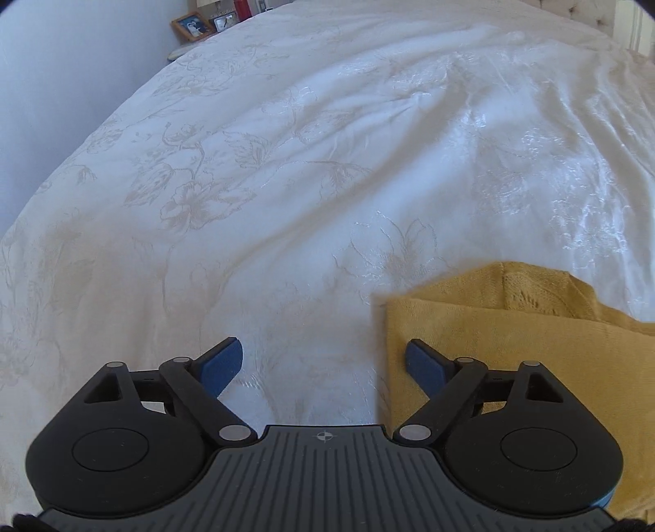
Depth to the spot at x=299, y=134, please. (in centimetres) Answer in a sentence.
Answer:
The z-distance from the camera to the spot at x=299, y=134 is 25.7 centimeters.
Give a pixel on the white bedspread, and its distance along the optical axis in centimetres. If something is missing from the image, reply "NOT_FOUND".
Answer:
x=286, y=184, 22.5 centimeters
